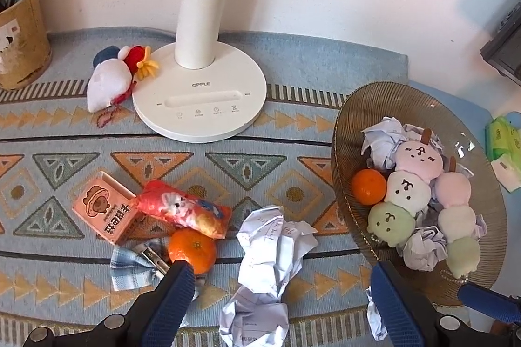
sensor-to-pink carton at pixel (106, 211) distance = 21.2 cm
the red snack packet at pixel (183, 209) real width = 2.7 cm
greater camera distance (the white desk lamp at pixel (199, 102), the tangerine at pixel (192, 248)) = the white desk lamp
depth to the small plush toy at pixel (111, 83) = 24.3 cm
the small plush toy at pixel (111, 83) distance from the plaid bow clip at pixel (132, 267) = 18.4 cm
